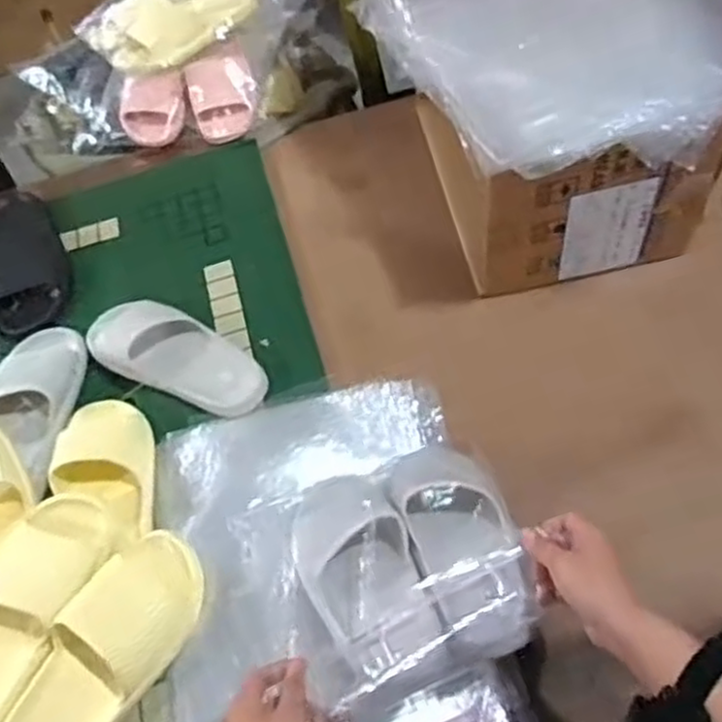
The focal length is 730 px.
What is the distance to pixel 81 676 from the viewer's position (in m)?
0.711

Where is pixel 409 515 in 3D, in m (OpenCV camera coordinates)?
(0.047, 0.147, 0.702)

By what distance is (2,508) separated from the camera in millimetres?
795

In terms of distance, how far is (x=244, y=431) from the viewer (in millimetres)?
846

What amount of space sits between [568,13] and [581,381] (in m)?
0.432

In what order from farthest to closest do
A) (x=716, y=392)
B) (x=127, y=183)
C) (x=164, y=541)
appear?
(x=127, y=183)
(x=716, y=392)
(x=164, y=541)

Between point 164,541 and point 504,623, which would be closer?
point 504,623

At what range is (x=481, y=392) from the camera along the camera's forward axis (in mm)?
898

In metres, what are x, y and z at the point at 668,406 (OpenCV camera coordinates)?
(0.363, 0.053, 0.840)

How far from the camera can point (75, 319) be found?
3.187 feet

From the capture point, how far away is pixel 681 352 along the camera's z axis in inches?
34.66

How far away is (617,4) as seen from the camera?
2.554 ft

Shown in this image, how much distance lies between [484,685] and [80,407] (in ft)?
1.789

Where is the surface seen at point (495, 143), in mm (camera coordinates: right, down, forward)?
(138, -223, 726)

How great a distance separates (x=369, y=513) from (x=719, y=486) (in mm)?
380

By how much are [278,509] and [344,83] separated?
0.768m

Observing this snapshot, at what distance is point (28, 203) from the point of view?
1.080 meters

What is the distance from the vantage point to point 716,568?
732 millimetres

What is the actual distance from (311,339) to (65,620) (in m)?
0.396

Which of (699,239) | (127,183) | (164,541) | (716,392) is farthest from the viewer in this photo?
(127,183)

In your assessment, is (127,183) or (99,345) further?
(127,183)

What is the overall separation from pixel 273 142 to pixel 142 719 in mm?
782

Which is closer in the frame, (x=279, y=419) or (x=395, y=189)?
(x=279, y=419)
